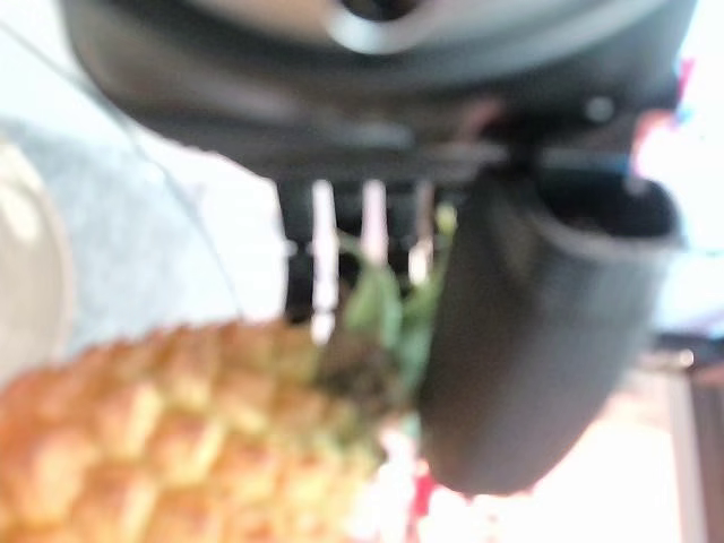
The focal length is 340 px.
Seen from the camera, the spot at column 94, row 522 lies at a depth of 0.06 m.
In the comparison between the spot at column 334, row 52 and the spot at column 381, row 397, the closer to the camera is the spot at column 334, row 52.
The camera sees the spot at column 151, row 356 at a depth of 0.08 m.
The direct distance between the spot at column 94, row 522 and the spot at column 397, row 194 works out to 0.11 m.
Along the optical axis, the spot at column 397, row 194 lies beyond the spot at column 67, row 422 by 0.05 m.
By my estimate, the spot at column 384, row 93 is 0.04 m from the camera.
